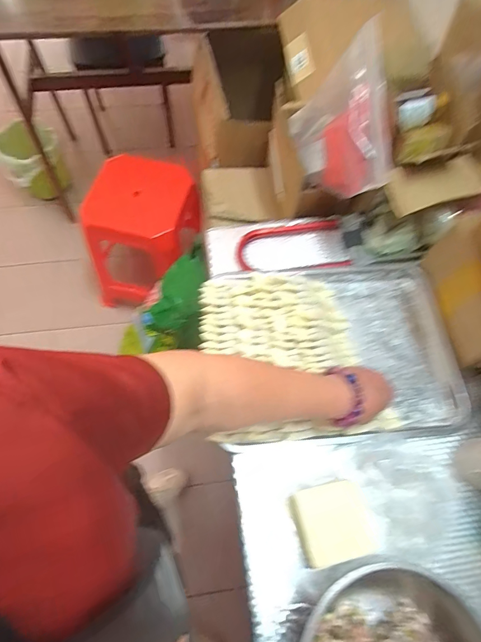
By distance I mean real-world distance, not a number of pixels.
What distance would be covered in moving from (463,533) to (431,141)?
632 mm

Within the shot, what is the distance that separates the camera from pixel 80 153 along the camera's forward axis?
1.84 metres

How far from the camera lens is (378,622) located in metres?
0.47

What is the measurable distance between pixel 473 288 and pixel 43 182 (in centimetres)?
163.9

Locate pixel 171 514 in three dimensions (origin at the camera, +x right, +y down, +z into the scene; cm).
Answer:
(-22.0, 61.4, 116.3)

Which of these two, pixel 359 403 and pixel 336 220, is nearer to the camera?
pixel 359 403

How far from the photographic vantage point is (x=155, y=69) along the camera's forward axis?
4.688 ft

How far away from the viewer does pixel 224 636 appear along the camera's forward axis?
3.571ft

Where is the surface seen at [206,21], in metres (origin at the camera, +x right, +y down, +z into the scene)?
(-0.096, -0.851, 1.077)

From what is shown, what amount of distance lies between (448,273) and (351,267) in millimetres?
157

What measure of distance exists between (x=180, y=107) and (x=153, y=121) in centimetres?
25.0

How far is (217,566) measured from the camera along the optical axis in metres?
1.16

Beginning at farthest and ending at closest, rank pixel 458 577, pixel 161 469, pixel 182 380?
pixel 161 469 → pixel 458 577 → pixel 182 380

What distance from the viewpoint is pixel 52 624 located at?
0.17 m

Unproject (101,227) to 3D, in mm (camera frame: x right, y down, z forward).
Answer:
(-413, -278, 1108)

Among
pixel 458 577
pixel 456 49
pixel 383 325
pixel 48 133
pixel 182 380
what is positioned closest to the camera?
pixel 182 380

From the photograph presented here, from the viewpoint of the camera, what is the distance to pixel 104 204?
111.8 centimetres

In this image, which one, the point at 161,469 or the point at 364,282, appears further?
the point at 161,469

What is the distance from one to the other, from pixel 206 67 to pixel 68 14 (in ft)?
1.50

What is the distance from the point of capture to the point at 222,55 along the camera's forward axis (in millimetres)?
1117

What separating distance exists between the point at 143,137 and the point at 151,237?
3.986 feet

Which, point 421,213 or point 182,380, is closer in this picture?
point 182,380

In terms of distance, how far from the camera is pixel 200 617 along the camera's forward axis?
109.9 cm
